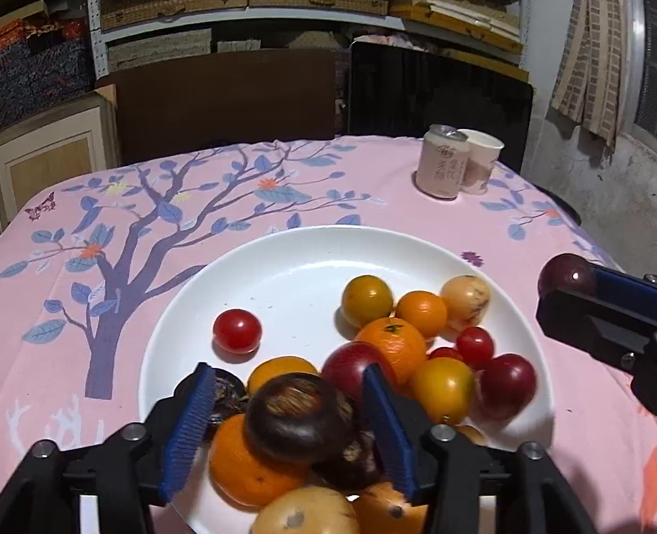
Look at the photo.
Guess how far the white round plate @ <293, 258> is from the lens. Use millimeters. 257 millimeters.
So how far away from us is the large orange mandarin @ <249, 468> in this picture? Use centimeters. 11.1 centimeters.
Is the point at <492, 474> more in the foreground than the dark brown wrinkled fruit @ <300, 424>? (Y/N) Y.
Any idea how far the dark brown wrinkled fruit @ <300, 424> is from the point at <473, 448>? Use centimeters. 6.4 centimeters.
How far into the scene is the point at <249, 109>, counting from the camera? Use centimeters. 107.0 centimeters.
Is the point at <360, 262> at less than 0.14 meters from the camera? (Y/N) N.
